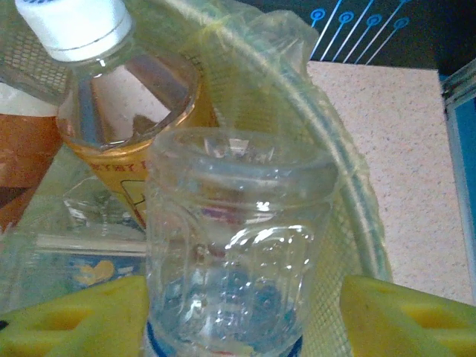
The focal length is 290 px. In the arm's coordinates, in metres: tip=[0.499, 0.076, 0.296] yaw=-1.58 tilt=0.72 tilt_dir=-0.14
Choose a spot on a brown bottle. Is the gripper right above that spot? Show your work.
Brown bottle: pixel (23, 148)
Where the gripper would land: (243, 289)
Error right in the picture: about -0.093 m
Error up in the picture: about 0.056 m
Picture right, in the arm's axes = (cos(yaw), sin(yaw)) = (cos(-1.58), sin(-1.58)) = (-0.009, -1.000)
Picture up, in the arm's axes = (-sin(yaw), cos(yaw)) = (1.000, -0.009)
Move = error right * picture right + error up * picture up = -0.093 * (-0.009, -1.000) + 0.056 * (1.000, -0.009) = (0.057, 0.092) m
Goal = tip + move = (0.499, 0.076) + (0.057, 0.092) = (0.556, 0.168) m
Distance to move = sqrt(0.057^2 + 0.092^2) = 0.108 m
Lined up (within 0.02 m)? 0.108 >= 0.02, so no
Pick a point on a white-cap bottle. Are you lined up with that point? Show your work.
White-cap bottle: pixel (111, 89)
Where the gripper would land: (243, 289)
Error right in the picture: about -0.048 m
Error up in the picture: about 0.068 m
Picture right, in the arm's axes = (cos(yaw), sin(yaw)) = (cos(-1.58), sin(-1.58)) = (-0.009, -1.000)
Picture up, in the arm's axes = (-sin(yaw), cos(yaw)) = (1.000, -0.009)
Move = error right * picture right + error up * picture up = -0.048 * (-0.009, -1.000) + 0.068 * (1.000, -0.009) = (0.068, 0.047) m
Goal = tip + move = (0.499, 0.076) + (0.068, 0.047) = (0.567, 0.123) m
Distance to move = sqrt(0.068^2 + 0.047^2) = 0.083 m
Lined up (within 0.02 m)? 0.083 >= 0.02, so no
